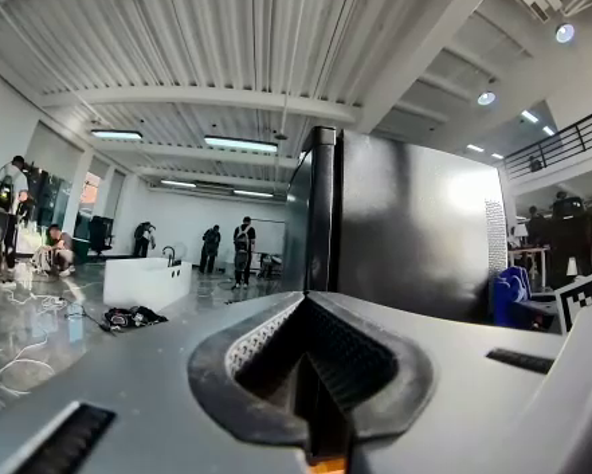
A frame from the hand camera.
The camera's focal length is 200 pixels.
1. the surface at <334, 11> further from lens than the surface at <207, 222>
No.
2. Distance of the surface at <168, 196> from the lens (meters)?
4.55 m from the camera.
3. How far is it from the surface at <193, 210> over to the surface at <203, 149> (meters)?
Looks like 1.56 m.
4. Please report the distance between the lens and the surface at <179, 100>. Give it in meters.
I'd estimate 2.03 m.
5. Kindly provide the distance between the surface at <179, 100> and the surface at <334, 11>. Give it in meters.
Somewhere around 2.12 m.
